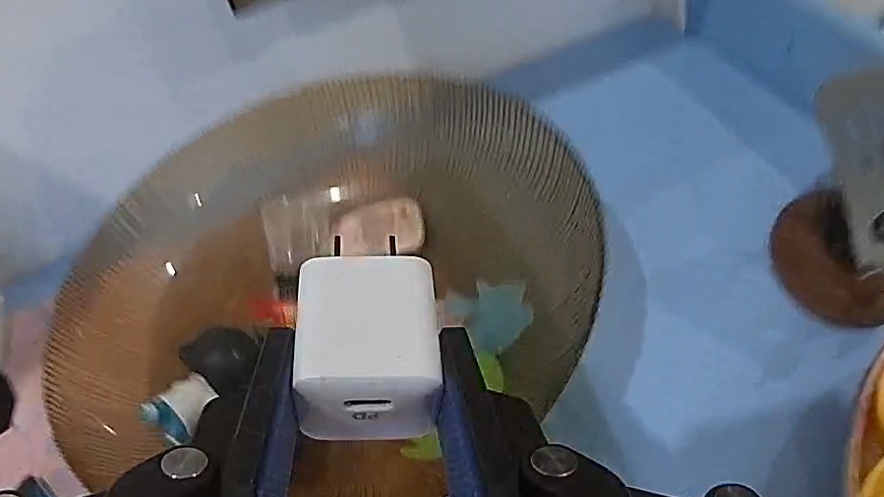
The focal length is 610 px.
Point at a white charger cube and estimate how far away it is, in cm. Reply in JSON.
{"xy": [365, 357], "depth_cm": 11.1}
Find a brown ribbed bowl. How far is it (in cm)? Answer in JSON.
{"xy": [507, 197], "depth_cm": 29.1}
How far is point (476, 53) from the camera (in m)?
0.46
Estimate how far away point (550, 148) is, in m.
0.27
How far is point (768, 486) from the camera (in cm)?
18.9
